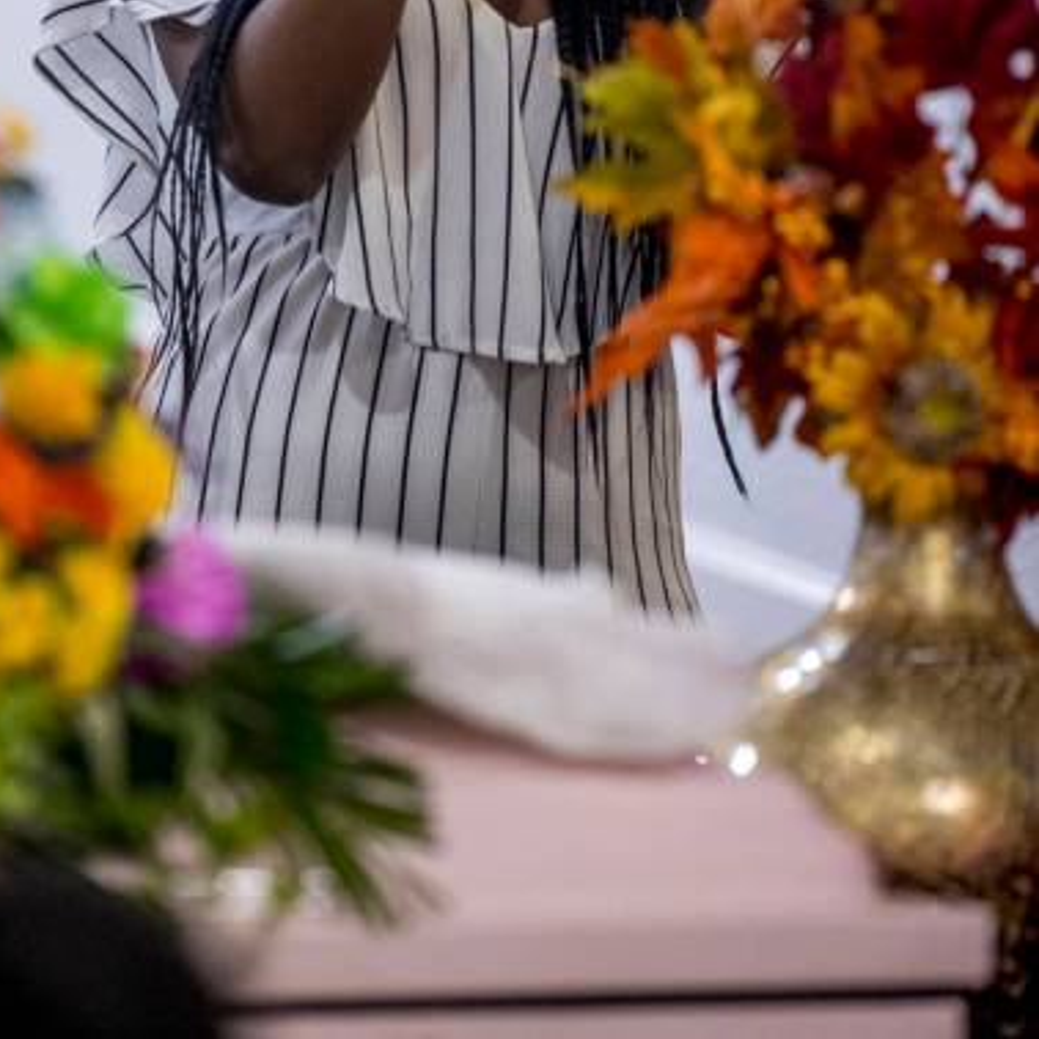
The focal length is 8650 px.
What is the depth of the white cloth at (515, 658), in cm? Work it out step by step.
Opposite edges: (216, 535), (742, 712)
Actual span ≈ 28.3 cm
Apparent span = sqrt((742 - 216)^2 + (712 - 535)^2) = 555 px
Depth = focal length * actual span / apparent span = 8650 * 28.3 / 555 = 441.1 cm
